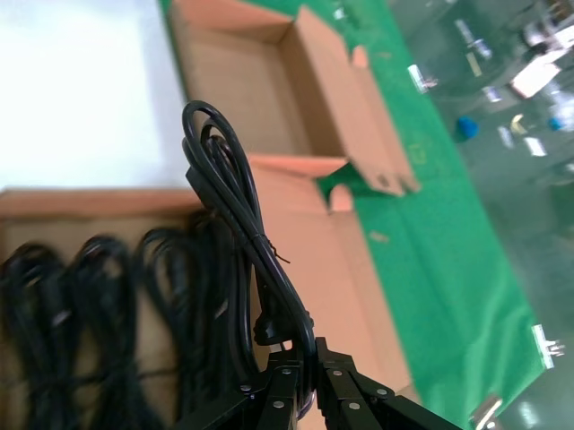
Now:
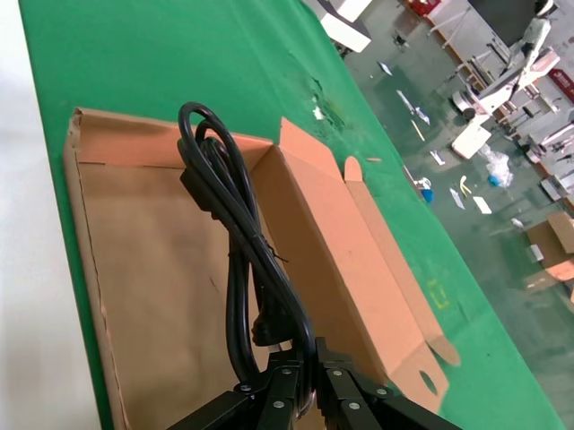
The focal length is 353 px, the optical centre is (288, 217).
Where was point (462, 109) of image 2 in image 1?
[533, 44]
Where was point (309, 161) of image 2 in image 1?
[320, 39]
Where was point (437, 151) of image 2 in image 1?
[492, 88]
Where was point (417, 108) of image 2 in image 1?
[478, 41]
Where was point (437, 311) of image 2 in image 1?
[413, 163]
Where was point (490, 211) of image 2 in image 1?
[542, 154]
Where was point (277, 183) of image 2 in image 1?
[294, 47]
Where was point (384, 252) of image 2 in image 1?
[375, 115]
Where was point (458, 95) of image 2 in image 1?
[531, 27]
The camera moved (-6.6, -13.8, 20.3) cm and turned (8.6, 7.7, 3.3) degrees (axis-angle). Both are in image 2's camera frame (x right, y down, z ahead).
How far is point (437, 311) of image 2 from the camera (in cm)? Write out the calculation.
Same point in image 1: (413, 163)
Lens distortion: small
Corrected for the turn = (413, 163) rotated by (-8.6, -7.7, -3.3) degrees = (359, 212)
Parallax in y = 212 − 311 = -99 px
Pixels from centre = 212 − 217 = -5 px
Depth = (focal length × move down − pixels from centre × move ahead) ÷ parallax = (353 × (-13.8) − (-5) × 20.3) ÷ (-99) = (-4871.4 − (-101.5)) ÷ (-99) = -4769.9 ÷ (-99) = 48.2 cm
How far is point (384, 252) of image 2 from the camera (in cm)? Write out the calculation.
Same point in image 1: (375, 115)
Lens distortion: small
Corrected for the turn = (375, 115) rotated by (-8.6, -7.7, -3.3) degrees = (320, 169)
Parallax in y = 169 − 252 = -83 px
Pixels from centre = 169 − 217 = -48 px
Depth = (focal length × move down − pixels from centre × move ahead) ÷ parallax = (353 × (-13.8) − (-48) × 20.3) ÷ (-83) = (-4871.4 − (-974.4)) ÷ (-83) = -3897 ÷ (-83) = 47.0 cm
